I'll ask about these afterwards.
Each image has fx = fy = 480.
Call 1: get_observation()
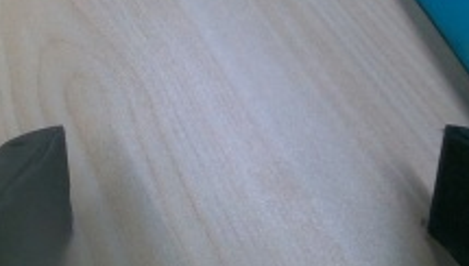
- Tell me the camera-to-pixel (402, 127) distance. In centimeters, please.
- 11.6 cm
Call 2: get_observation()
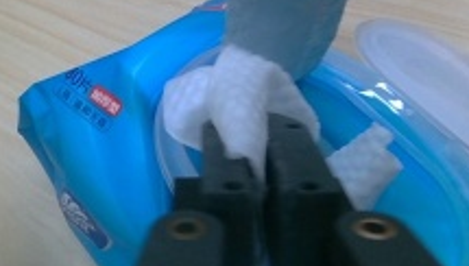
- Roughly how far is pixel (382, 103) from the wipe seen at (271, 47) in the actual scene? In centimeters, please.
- 4.7 cm
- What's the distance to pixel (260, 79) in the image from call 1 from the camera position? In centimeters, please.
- 12.1 cm
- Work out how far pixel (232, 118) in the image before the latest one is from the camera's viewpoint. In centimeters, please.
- 11.5 cm
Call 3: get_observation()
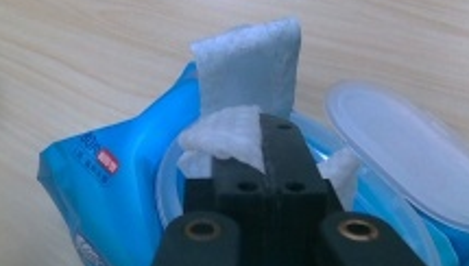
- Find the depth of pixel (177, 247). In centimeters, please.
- 6.9 cm
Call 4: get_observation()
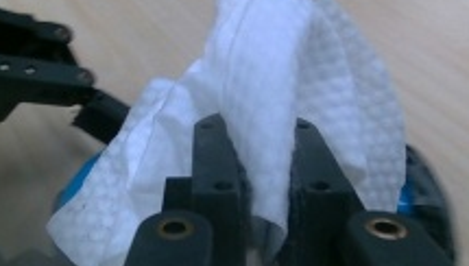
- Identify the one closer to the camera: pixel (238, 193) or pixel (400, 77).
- Pixel (238, 193)
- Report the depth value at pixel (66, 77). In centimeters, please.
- 19.1 cm
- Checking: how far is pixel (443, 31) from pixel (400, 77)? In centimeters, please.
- 5.0 cm
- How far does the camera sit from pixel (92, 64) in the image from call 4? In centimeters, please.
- 27.0 cm
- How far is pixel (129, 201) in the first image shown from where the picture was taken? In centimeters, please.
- 10.4 cm
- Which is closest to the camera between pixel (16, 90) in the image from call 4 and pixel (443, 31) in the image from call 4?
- Pixel (16, 90) in the image from call 4
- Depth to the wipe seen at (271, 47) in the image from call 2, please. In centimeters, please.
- 12.6 cm
